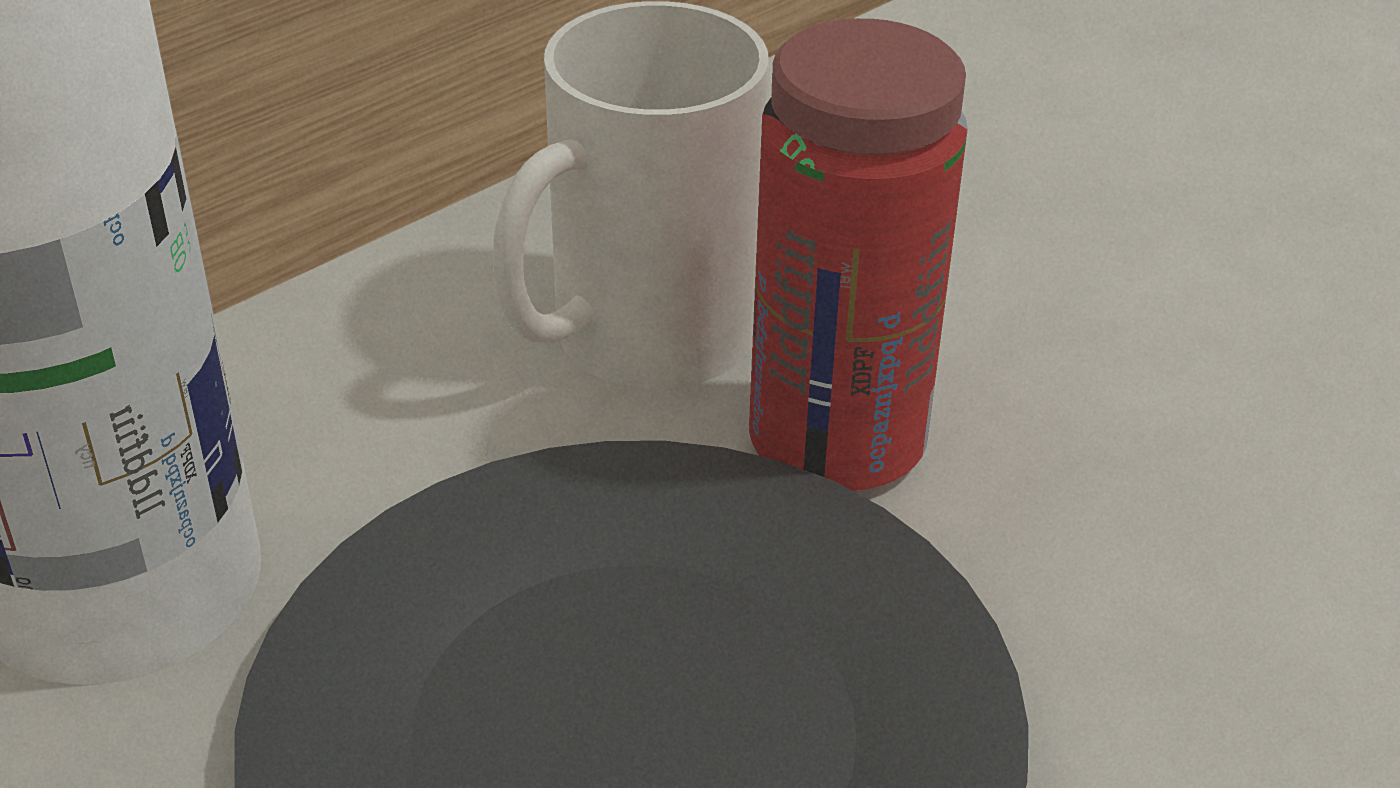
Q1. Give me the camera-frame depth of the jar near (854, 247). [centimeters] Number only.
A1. 52.6

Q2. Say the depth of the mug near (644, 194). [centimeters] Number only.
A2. 58.4

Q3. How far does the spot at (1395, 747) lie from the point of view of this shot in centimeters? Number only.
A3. 52.0

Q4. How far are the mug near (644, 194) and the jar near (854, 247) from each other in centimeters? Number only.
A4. 8.8

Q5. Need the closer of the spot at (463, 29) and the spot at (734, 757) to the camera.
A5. spot at (734, 757)

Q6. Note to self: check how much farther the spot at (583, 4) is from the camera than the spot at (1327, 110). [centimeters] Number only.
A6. 137.9

